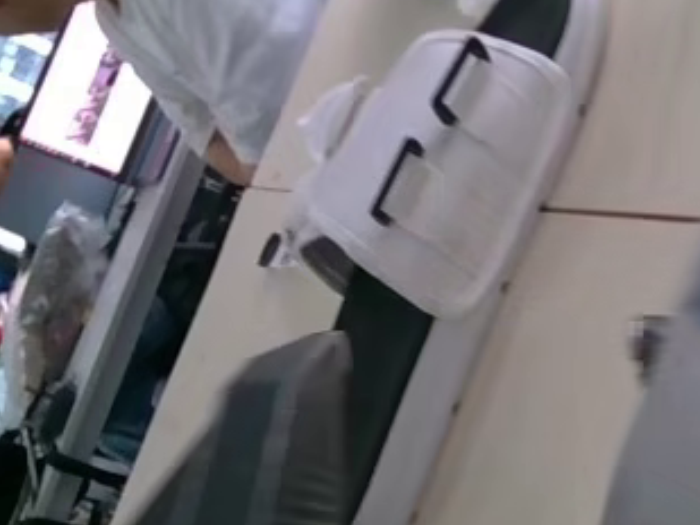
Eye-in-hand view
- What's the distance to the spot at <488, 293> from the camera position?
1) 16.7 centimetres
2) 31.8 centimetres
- 2
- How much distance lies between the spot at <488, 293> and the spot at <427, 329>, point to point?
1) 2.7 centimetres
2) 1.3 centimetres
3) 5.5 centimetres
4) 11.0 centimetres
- 1
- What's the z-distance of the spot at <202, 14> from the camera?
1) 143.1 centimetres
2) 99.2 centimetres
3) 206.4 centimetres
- 2
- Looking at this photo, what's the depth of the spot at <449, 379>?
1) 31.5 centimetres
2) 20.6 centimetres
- 1
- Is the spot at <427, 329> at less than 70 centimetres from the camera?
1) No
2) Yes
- 2
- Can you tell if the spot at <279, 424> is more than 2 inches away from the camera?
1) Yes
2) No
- 1
